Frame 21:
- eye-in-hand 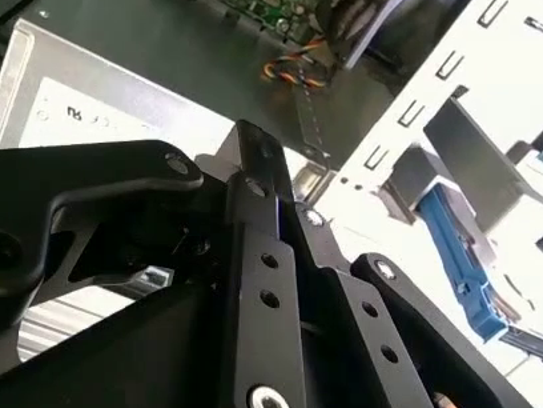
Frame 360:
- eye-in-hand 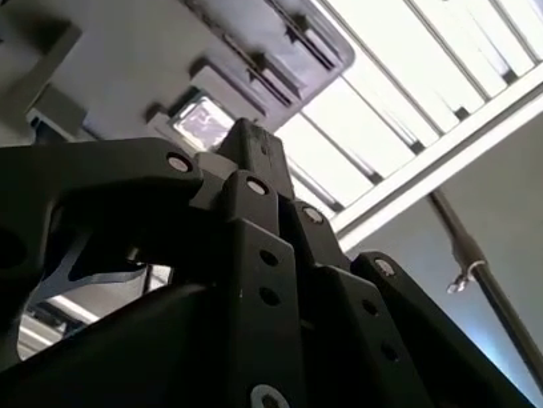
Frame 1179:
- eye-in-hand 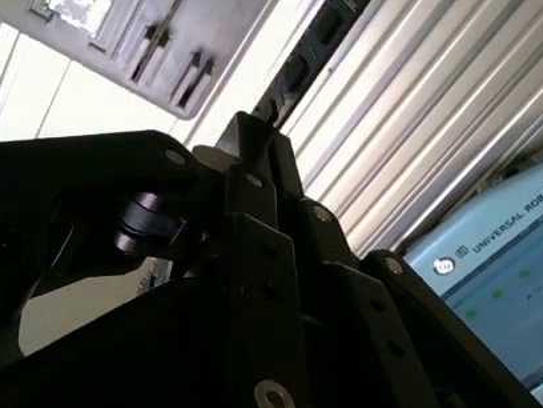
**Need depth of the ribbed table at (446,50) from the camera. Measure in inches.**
Its depth is about 14.6 inches.

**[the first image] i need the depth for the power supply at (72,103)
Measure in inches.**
Maybe 8.2 inches.

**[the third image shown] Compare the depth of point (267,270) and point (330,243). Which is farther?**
That's point (330,243).

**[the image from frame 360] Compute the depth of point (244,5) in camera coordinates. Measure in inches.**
It's about 12.7 inches away.

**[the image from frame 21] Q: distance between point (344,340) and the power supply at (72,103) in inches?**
The distance is about 6.4 inches.

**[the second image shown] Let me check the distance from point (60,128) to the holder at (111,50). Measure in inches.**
approx 2.4 inches

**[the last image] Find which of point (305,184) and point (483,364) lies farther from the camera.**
That's point (305,184).

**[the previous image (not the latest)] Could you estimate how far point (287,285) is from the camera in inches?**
3.5 inches or so.

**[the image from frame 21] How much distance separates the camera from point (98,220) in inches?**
Estimated at 3.7 inches.

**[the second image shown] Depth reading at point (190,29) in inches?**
I'd estimate 12.9 inches.

